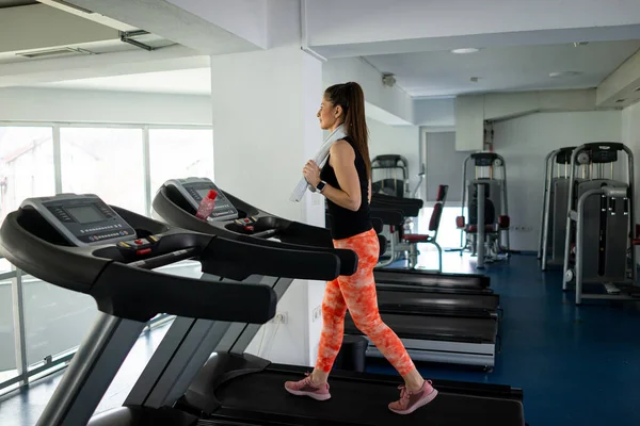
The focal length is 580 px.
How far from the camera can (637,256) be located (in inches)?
291

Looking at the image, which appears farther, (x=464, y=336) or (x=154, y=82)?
(x=154, y=82)

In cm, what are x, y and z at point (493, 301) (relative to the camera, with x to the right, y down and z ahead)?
(149, 76, 495)

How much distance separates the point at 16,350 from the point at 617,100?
7556 mm

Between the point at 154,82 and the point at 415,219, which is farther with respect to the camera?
the point at 415,219

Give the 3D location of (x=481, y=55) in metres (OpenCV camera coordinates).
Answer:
(1.68, -1.64, 5.99)

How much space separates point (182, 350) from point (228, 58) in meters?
2.07

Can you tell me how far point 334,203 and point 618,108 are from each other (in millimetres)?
7573

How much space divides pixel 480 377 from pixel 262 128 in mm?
2138

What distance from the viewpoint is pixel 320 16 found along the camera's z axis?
3.48m

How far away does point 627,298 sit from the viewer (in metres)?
5.45

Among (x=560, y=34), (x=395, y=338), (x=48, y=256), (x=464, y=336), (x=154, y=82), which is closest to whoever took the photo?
(x=48, y=256)

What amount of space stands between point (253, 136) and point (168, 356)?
1710mm

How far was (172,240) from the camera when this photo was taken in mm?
2018

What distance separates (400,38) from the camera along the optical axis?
3.33 m

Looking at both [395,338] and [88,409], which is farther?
[395,338]

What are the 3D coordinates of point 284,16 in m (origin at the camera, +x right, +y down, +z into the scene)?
(-0.22, -1.21, 3.54)

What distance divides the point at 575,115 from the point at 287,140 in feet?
22.1

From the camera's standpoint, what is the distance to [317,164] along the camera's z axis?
265 centimetres

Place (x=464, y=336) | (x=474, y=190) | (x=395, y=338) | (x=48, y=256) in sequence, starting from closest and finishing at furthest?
(x=48, y=256) → (x=395, y=338) → (x=464, y=336) → (x=474, y=190)

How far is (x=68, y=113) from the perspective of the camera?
657cm

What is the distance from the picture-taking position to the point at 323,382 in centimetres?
290

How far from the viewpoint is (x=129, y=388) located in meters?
3.69
